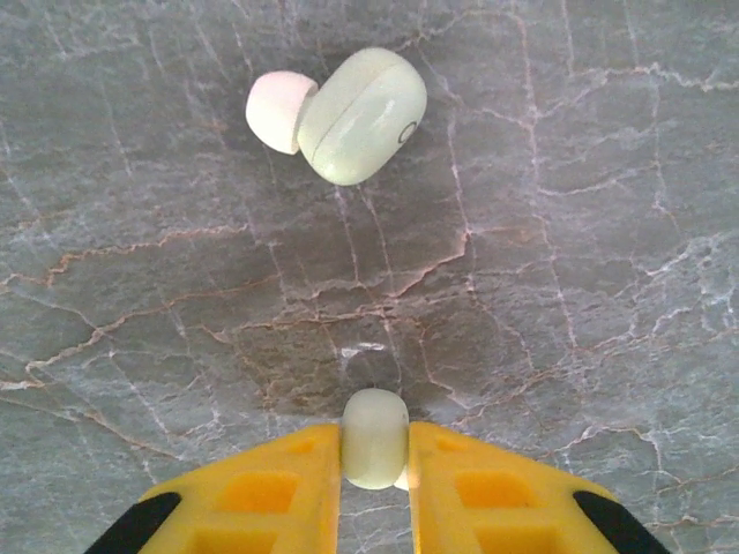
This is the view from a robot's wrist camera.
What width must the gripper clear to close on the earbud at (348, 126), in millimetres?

Approx. 21 mm

